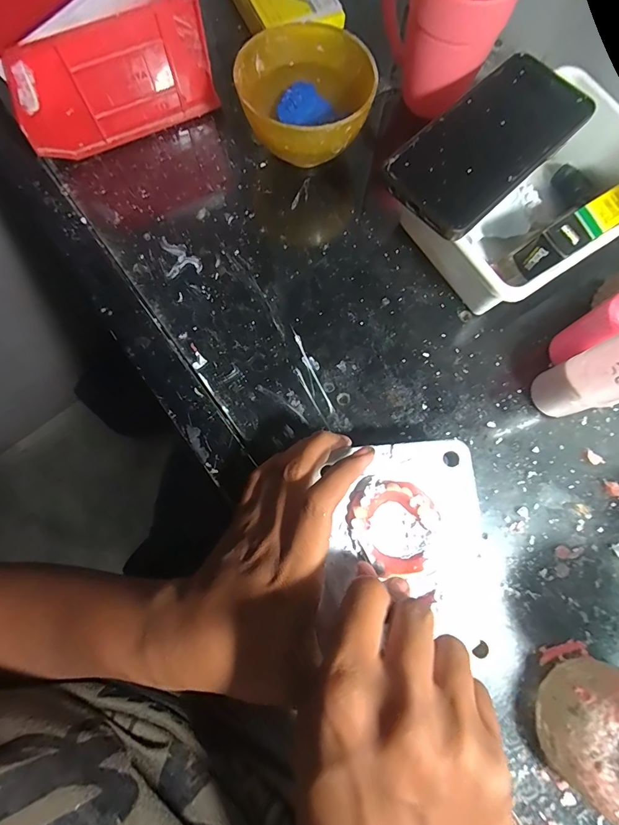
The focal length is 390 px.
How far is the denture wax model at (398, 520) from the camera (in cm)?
24.9
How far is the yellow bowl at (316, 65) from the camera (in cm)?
33.6
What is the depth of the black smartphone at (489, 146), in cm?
28.4
